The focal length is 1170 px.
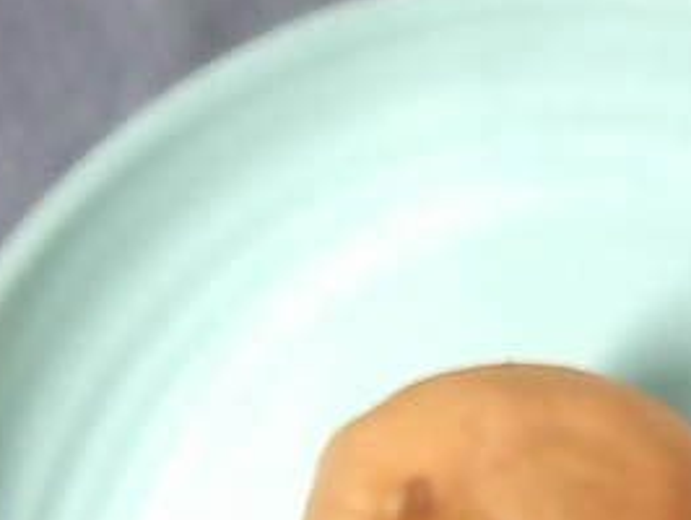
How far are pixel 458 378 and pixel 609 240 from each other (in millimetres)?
71

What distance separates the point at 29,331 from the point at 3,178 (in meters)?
0.044

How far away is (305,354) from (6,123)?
0.241 feet

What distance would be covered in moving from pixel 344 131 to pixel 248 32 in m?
0.037

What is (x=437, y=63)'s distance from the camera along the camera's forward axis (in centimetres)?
18.2

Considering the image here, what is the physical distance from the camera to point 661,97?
0.174m

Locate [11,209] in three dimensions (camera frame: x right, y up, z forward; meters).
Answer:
(-0.057, 0.008, 0.218)

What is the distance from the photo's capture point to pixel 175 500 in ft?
0.615

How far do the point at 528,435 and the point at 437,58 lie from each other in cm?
8.8

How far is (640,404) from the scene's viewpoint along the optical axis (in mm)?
115

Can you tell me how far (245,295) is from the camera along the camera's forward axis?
0.621ft

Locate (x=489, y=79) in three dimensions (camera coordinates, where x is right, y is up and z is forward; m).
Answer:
(0.022, 0.028, 0.181)

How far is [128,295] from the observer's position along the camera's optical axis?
0.615 ft

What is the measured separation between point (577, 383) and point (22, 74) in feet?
0.463

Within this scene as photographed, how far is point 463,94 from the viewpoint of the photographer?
0.183 metres

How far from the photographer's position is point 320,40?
183mm

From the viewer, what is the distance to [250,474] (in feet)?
0.610

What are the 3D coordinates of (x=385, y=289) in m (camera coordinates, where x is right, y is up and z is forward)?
(0.006, -0.005, 0.187)
